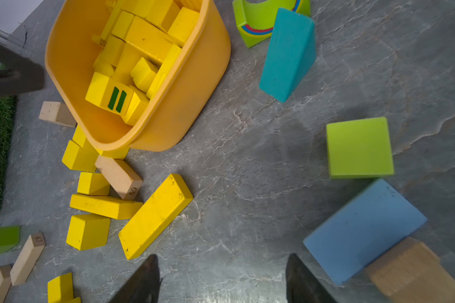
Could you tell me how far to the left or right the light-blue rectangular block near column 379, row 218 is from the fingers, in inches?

3.6 right

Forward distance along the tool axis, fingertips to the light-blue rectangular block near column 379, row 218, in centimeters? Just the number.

2.5

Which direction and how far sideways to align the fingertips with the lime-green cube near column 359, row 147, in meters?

0.078 right

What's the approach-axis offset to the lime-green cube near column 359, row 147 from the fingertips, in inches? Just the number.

1.6

